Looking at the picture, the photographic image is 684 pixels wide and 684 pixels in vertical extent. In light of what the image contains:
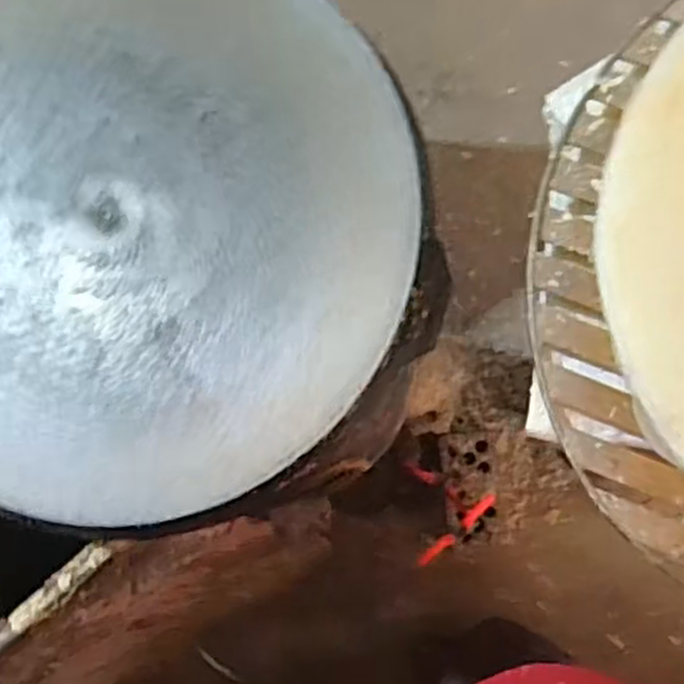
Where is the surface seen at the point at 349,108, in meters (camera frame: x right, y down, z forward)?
(0.005, -0.139, 0.529)

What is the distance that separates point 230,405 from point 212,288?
0.073m

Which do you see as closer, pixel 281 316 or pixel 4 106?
pixel 281 316

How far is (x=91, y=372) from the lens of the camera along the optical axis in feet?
1.708

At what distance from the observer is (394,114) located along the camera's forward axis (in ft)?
1.735

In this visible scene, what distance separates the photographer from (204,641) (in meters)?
1.324

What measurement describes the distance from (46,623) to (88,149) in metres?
0.356

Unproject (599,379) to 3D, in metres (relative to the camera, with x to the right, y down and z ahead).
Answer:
(0.171, 0.027, 0.533)

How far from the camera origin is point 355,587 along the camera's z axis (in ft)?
4.556

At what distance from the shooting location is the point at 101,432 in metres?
0.509

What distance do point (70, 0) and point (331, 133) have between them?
0.635 feet

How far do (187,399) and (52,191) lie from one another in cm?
16.1

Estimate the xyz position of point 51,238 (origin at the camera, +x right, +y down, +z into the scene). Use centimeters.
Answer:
(-18.5, -6.1, 54.0)

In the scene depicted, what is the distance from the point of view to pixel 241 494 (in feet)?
1.629

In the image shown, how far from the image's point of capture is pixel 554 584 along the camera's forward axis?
1.324m

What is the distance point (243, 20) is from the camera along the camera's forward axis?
1.788ft

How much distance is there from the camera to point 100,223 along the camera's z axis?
0.537m

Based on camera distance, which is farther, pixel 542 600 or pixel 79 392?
pixel 542 600

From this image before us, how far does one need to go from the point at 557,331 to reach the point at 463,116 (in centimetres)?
121.9

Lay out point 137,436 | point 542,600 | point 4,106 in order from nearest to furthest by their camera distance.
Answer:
1. point 137,436
2. point 4,106
3. point 542,600

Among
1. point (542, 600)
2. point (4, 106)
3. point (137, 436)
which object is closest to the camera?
point (137, 436)

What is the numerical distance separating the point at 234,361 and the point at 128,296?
80mm

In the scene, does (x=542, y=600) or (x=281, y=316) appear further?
(x=542, y=600)
